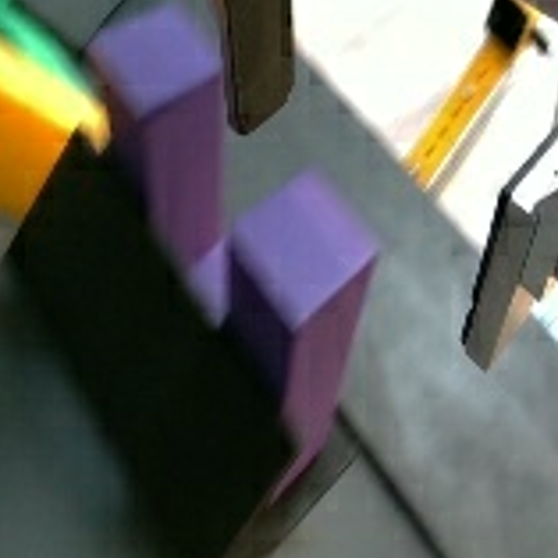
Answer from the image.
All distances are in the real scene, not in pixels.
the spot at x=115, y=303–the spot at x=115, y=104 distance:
4.8 cm
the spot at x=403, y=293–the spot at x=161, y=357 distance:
30.8 cm
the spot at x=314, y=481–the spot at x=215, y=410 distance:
7.3 cm
